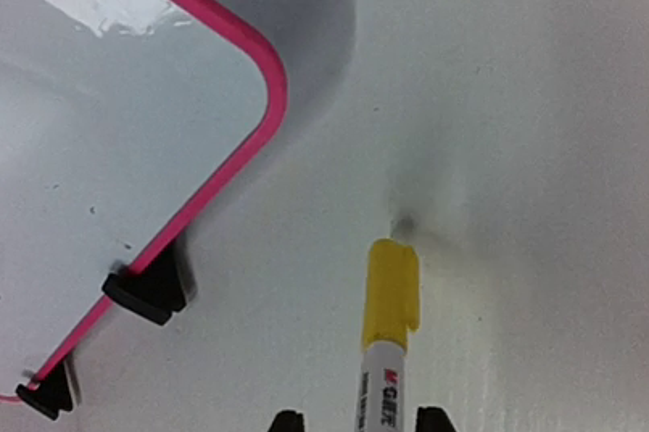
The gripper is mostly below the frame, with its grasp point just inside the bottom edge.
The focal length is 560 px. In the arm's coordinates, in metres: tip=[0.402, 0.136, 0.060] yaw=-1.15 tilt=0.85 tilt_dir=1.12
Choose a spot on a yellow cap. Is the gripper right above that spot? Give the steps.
Yellow cap: pixel (393, 273)
Spot straight below the gripper: (372, 428)
Error right in the image ≈ -0.020 m (measured in the arm's xy plane; from this camera angle, the point appears right of the landing spot)
Error up in the image ≈ 0.026 m
Image right, in the arm's axes = (cos(yaw), sin(yaw)) = (cos(-1.15), sin(-1.15)) = (0.408, -0.913)
Image up, in the arm's axes = (-sin(yaw), cos(yaw)) = (0.913, 0.408)
Move = error right * image right + error up * image up = -0.020 * (0.408, -0.913) + 0.026 * (0.913, 0.408) = (0.016, 0.029) m
New position = tip + move = (0.402, 0.136) + (0.016, 0.029) = (0.418, 0.165) m
Length of the move = sqrt(0.016^2 + 0.029^2) = 0.033 m
Lined up (within 0.02 m)? 0.033 >= 0.02, so no
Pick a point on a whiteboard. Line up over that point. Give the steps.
Whiteboard: pixel (53, 108)
Spot straight below the gripper: (372, 428)
Error right in the image ≈ -0.110 m
Error up in the image ≈ 0.073 m
Image right, in the arm's axes = (cos(yaw), sin(yaw)) = (cos(-1.15), sin(-1.15)) = (0.408, -0.913)
Image up, in the arm's axes = (-sin(yaw), cos(yaw)) = (0.913, 0.408)
Move = error right * image right + error up * image up = -0.110 * (0.408, -0.913) + 0.073 * (0.913, 0.408) = (0.022, 0.130) m
New position = tip + move = (0.402, 0.136) + (0.022, 0.130) = (0.424, 0.266) m
Length of the move = sqrt(0.022^2 + 0.130^2) = 0.132 m
Lined up before moving (within 0.02 m)? 0.132 >= 0.02, so no
